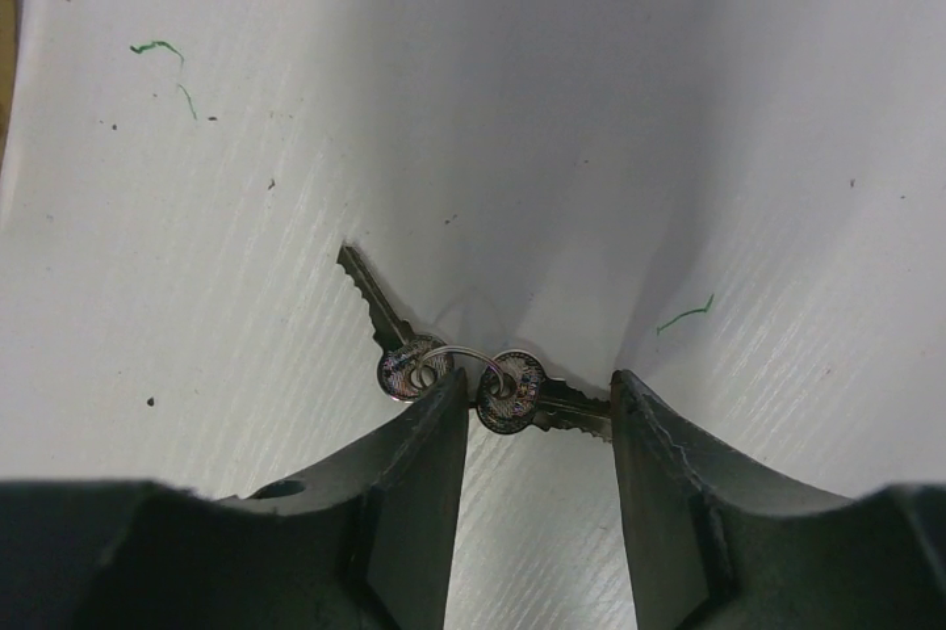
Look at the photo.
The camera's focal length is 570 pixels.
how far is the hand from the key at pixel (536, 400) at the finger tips ~0.8 cm
